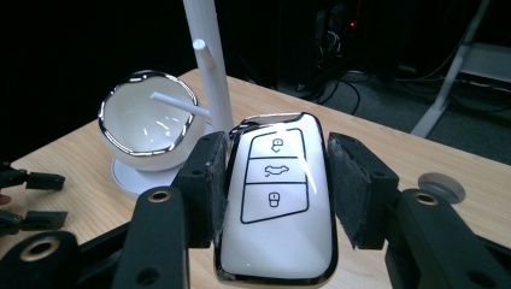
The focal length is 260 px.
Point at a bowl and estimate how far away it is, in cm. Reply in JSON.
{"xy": [151, 130], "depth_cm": 38.3}
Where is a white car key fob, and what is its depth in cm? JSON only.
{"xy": [275, 249], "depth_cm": 8.1}
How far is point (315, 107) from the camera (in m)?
0.465
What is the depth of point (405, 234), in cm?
6.3
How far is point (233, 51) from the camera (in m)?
1.461
